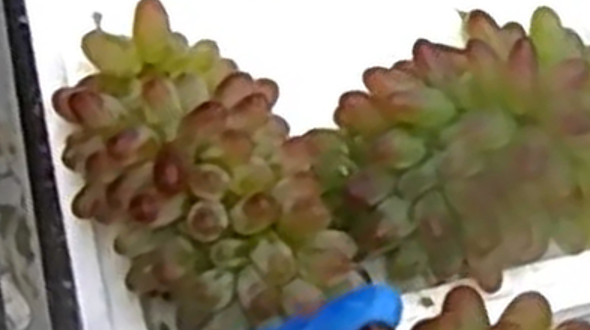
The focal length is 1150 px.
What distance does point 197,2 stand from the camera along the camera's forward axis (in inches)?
22.99

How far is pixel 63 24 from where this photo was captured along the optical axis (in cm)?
55.2

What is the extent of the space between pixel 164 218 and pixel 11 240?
0.332 feet

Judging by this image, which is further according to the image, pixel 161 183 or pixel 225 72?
pixel 225 72

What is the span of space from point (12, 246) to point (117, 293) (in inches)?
2.37

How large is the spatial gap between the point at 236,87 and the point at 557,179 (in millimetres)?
142

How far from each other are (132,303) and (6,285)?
0.199 feet

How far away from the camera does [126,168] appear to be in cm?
47.4

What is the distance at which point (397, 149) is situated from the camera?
47.8cm

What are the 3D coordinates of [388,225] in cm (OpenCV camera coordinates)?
(3.9, 2.6, 48.2)

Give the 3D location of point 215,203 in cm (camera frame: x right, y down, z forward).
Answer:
(-3.2, 1.5, 46.6)

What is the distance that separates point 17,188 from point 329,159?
0.147 meters

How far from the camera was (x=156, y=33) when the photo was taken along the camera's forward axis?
1.708ft

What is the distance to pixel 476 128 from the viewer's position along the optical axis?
1.547 ft

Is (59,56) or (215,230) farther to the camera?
(59,56)

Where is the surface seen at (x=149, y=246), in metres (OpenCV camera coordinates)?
(-0.060, 0.034, 0.485)

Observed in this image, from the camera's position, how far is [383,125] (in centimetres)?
48.7

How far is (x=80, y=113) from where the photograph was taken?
49.6 centimetres

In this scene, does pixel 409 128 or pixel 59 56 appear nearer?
pixel 409 128

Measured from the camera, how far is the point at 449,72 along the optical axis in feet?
1.657

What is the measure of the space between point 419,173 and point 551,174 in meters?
0.056
